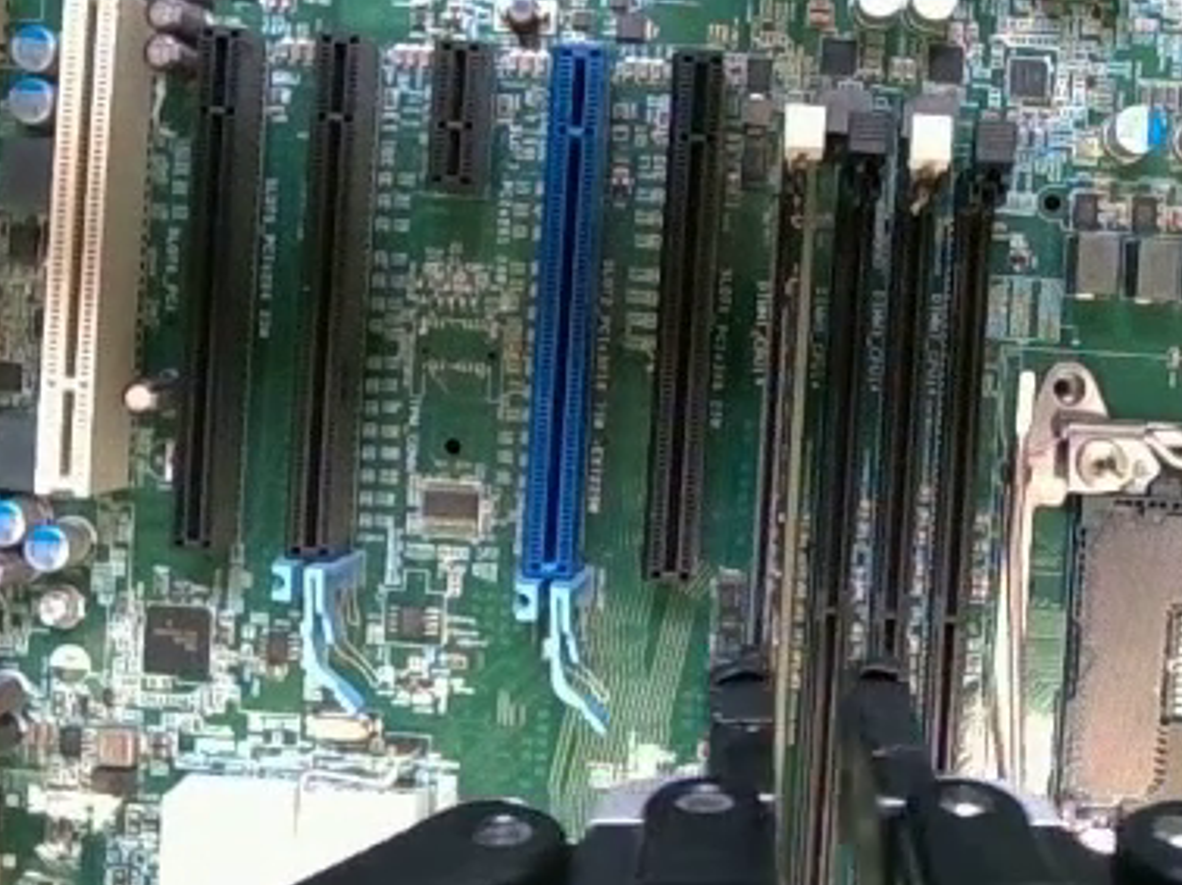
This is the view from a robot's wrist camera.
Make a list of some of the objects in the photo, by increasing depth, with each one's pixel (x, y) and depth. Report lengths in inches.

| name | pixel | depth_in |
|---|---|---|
| black expansion slot | [983, 189] | 8.0 |
| blue expansion slot | [551, 576] | 8.1 |
| black expansion slot | [345, 126] | 8.2 |
| black expansion slot | [461, 92] | 8.2 |
| black expansion slot | [683, 367] | 8.3 |
| black expansion slot | [220, 283] | 8.3 |
| black memory slot | [902, 411] | 8.4 |
| black memory slot | [773, 514] | 8.4 |

